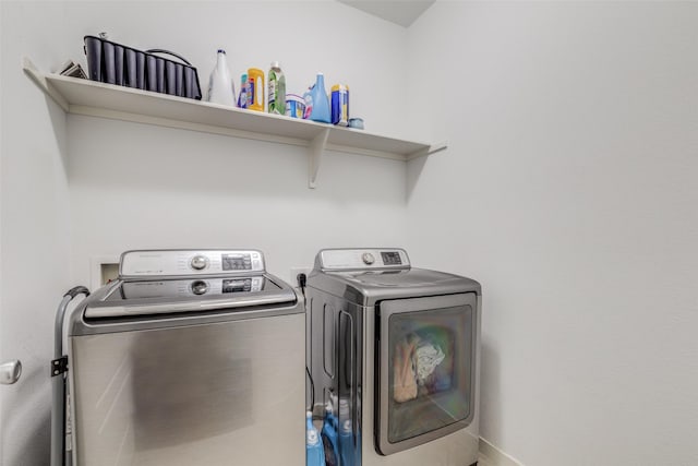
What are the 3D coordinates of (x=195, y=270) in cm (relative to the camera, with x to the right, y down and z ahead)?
(-64, 16, 124)

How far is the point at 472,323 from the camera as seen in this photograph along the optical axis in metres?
1.32

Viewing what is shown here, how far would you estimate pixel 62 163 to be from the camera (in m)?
1.22

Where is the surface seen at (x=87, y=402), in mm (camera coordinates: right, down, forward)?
(-656, 425, 740)

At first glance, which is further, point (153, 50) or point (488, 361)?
point (488, 361)

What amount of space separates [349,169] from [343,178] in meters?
0.08

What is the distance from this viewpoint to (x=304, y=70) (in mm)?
1773

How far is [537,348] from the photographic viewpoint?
1.28m

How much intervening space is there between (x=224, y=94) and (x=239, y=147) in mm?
293

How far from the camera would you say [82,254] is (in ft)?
4.29

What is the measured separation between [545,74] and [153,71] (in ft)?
5.40

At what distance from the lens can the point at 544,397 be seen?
1.25m

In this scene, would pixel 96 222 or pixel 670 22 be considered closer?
pixel 670 22

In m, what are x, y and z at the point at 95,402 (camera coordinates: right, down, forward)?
(-0.64, 0.43, 0.74)

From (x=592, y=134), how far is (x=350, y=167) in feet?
3.98

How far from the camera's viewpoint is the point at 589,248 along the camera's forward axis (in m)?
1.10

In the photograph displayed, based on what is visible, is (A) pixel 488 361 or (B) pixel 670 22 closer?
(B) pixel 670 22

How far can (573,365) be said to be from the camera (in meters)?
1.15

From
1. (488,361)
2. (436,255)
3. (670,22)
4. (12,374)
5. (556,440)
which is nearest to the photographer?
(12,374)

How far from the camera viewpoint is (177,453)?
2.68 ft

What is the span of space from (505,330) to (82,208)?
2.02 meters

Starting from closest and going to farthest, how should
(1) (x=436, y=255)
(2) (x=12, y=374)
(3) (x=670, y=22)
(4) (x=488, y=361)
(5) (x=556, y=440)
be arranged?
(2) (x=12, y=374)
(3) (x=670, y=22)
(5) (x=556, y=440)
(4) (x=488, y=361)
(1) (x=436, y=255)

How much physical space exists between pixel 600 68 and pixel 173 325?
1658mm
